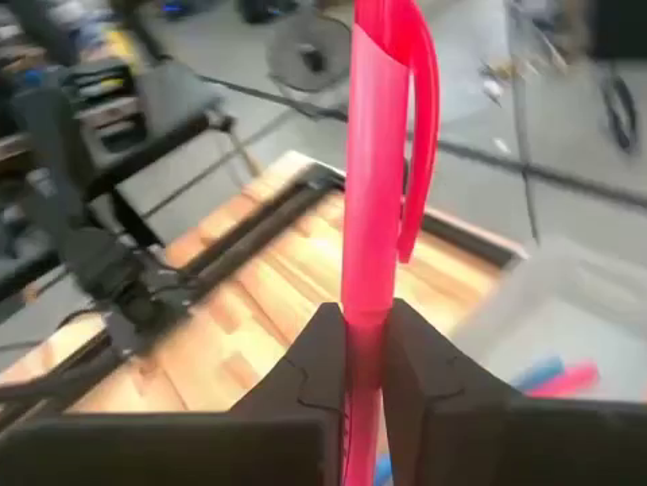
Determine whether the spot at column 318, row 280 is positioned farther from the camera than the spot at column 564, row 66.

No

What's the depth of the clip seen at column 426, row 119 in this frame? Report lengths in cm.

~10.1 cm

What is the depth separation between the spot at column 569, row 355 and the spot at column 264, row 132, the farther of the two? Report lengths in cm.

~262.2 cm

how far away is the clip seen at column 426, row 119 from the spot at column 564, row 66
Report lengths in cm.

~275.3 cm

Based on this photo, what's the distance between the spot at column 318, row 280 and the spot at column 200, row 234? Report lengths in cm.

~28.9 cm

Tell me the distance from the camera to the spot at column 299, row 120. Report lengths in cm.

~302.1 cm

